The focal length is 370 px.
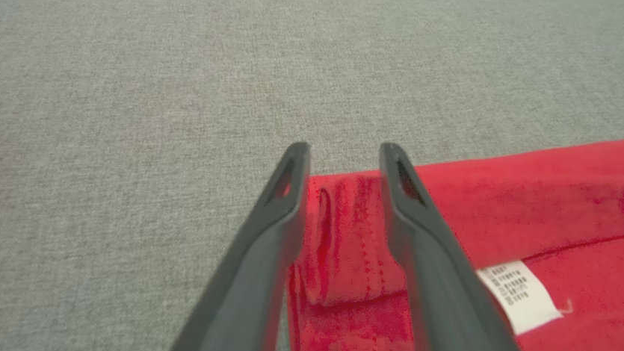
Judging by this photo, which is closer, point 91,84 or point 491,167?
point 491,167

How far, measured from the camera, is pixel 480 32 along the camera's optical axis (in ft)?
0.812

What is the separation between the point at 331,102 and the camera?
7.37 inches

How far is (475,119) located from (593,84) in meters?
0.102

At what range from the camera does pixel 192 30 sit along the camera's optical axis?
223 millimetres

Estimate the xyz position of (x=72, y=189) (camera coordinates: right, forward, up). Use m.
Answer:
(-0.095, 0.149, -0.005)

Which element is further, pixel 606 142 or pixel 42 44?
pixel 42 44

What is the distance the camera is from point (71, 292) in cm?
12.7

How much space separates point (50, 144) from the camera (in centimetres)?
16.2

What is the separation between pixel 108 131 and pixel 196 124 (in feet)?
0.126

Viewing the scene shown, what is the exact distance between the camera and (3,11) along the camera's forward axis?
0.761ft

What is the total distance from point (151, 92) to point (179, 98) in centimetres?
1.6

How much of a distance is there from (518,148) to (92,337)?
0.627ft

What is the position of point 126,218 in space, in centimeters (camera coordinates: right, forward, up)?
(-7.0, 14.3, -1.6)

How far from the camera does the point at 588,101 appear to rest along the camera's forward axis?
0.672 feet

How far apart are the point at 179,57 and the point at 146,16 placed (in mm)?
58

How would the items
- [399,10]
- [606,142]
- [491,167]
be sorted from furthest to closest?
[399,10]
[606,142]
[491,167]

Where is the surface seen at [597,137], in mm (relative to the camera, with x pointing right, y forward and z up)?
(154, 186, 20)

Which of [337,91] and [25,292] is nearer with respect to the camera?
[25,292]

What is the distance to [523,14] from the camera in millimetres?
278

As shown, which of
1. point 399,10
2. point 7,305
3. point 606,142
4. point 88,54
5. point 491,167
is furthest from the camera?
point 399,10

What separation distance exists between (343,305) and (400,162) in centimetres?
5.8

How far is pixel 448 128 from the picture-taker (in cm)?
18.1
